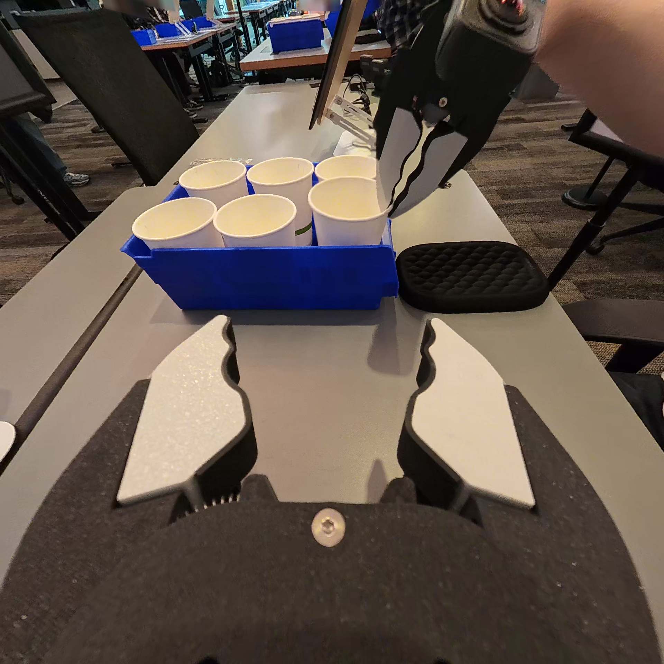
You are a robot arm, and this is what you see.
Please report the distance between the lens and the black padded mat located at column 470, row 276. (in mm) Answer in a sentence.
From where the picture was taken, the black padded mat located at column 470, row 276 is about 354 millimetres away.
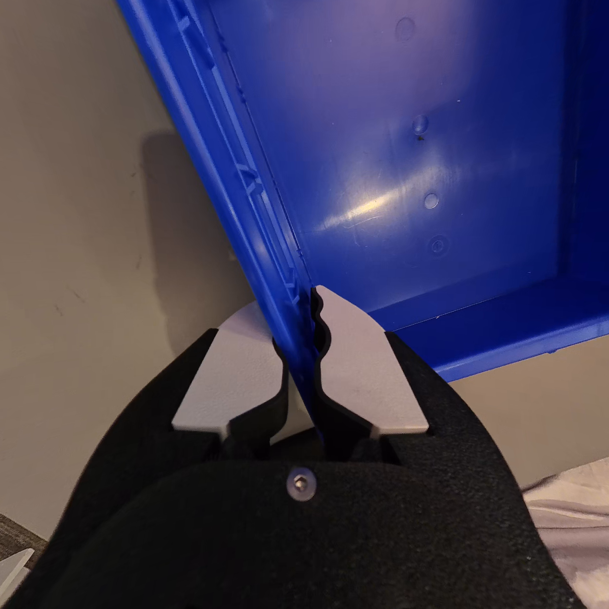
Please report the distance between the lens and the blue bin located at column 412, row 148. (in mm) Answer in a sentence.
From where the picture was taken, the blue bin located at column 412, row 148 is about 155 millimetres away.
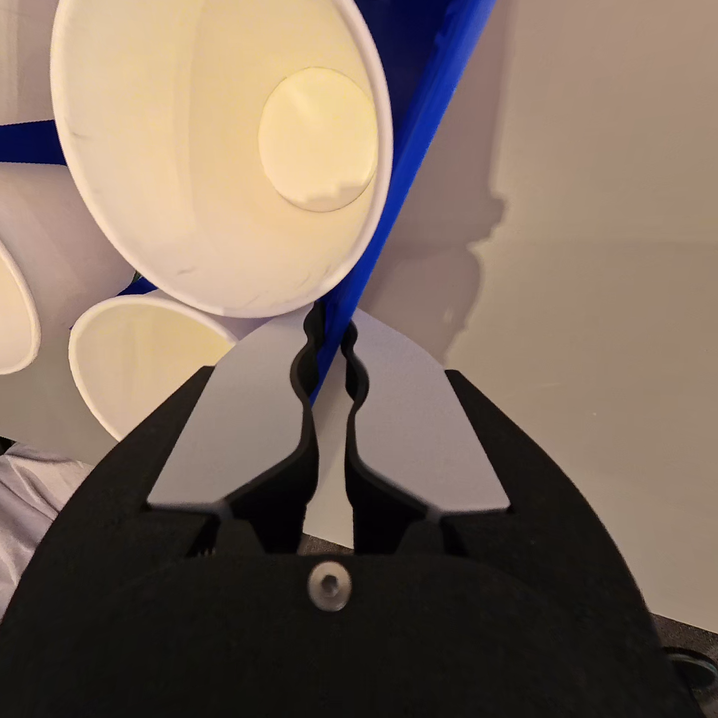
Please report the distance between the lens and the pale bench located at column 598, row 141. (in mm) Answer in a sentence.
From where the picture was taken, the pale bench located at column 598, row 141 is about 162 millimetres away.
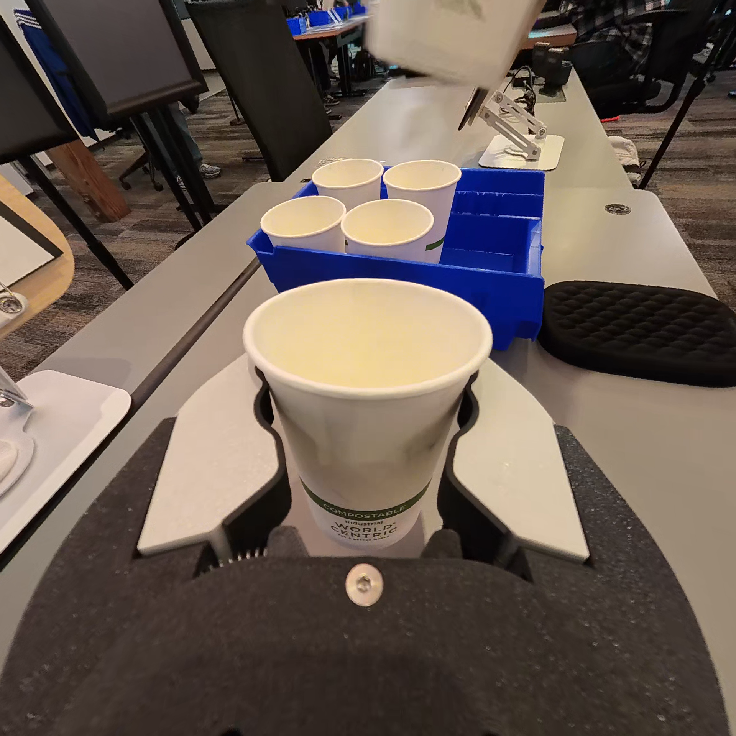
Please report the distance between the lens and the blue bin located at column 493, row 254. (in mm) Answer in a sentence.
From where the picture was taken, the blue bin located at column 493, row 254 is about 433 millimetres away.
